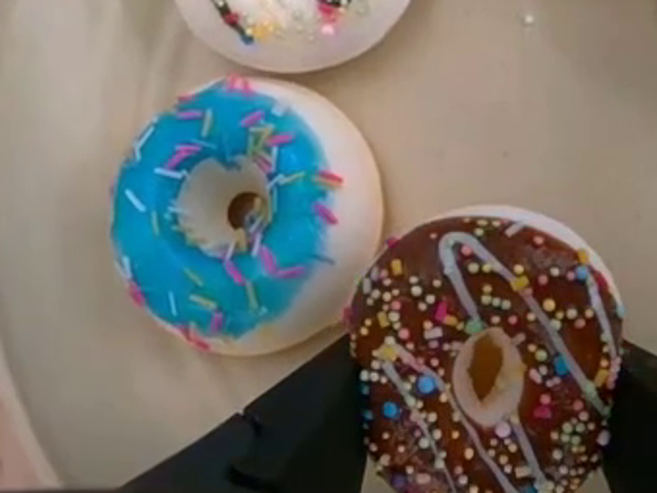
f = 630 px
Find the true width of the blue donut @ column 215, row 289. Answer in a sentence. In reality, the blue donut @ column 215, row 289 is 43 millimetres wide.
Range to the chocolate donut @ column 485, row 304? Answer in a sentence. The estimated depth of the chocolate donut @ column 485, row 304 from the camera is 87 millimetres.
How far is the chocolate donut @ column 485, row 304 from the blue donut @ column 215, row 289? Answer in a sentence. The distance of the chocolate donut @ column 485, row 304 from the blue donut @ column 215, row 289 is about 48 millimetres.
